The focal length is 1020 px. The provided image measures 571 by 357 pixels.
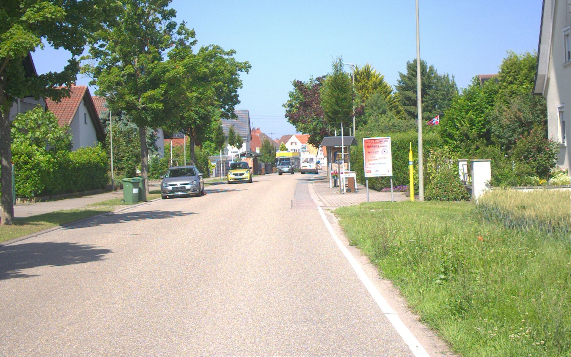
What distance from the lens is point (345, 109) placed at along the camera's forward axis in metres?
46.0

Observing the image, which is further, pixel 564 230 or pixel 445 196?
pixel 445 196

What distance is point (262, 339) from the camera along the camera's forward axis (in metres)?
8.76

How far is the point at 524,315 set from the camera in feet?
28.0

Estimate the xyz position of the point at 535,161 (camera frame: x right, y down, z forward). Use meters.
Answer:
(8.67, -0.46, 35.11)

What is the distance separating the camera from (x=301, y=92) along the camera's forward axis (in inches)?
3037

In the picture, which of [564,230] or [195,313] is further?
[564,230]

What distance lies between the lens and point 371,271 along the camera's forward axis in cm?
1439

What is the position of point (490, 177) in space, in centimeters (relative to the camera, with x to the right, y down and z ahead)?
(665, 8, 3278)

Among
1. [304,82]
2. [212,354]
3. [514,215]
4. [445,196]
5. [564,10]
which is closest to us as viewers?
[212,354]

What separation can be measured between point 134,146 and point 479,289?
202 ft

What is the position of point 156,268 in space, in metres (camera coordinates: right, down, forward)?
(-1.84, 1.34, 14.72)

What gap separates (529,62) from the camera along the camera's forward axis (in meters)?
46.0

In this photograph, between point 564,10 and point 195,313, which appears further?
point 564,10

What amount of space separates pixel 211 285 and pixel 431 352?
465 cm

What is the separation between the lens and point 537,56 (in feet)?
150

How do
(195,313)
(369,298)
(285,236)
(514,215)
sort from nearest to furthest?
(195,313) → (369,298) → (514,215) → (285,236)

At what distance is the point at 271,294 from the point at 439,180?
25.4m

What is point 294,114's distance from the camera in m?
65.9

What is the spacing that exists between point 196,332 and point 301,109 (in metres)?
67.4

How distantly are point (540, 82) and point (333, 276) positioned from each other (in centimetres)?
3376

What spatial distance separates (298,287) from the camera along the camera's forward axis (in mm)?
12341

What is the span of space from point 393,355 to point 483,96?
38.6 metres
